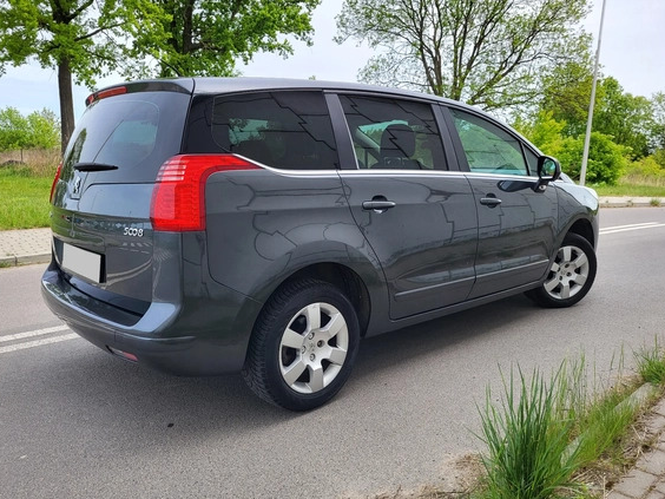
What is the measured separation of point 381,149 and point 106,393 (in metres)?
2.20

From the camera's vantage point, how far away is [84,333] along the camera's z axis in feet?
9.43

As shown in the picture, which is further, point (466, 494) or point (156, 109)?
point (156, 109)

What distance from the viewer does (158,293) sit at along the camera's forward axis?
2544mm

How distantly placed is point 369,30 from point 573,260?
96.4 feet

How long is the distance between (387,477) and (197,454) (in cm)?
90

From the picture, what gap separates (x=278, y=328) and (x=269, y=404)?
543 millimetres

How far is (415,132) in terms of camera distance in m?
3.62

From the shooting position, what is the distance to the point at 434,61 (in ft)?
102

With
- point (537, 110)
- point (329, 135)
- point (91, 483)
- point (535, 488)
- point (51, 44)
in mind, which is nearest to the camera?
point (535, 488)

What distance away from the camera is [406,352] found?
3965mm

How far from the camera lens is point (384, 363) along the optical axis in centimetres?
374

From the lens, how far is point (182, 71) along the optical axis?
887 inches

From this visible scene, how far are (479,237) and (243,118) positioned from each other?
1.91 meters

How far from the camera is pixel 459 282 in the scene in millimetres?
3738

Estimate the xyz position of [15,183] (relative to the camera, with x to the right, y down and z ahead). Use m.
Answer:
(-8.97, -1.87, 15.45)

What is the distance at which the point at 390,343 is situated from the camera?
13.6 feet

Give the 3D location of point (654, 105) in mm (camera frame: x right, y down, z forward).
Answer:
(38952, -17377, 66736)

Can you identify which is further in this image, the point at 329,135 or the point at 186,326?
the point at 329,135

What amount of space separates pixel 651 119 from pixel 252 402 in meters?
76.3

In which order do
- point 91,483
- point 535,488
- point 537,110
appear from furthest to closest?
point 537,110 > point 91,483 > point 535,488

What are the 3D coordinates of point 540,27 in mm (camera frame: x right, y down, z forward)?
(11354, -12095, 30077)

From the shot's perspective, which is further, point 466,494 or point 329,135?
point 329,135
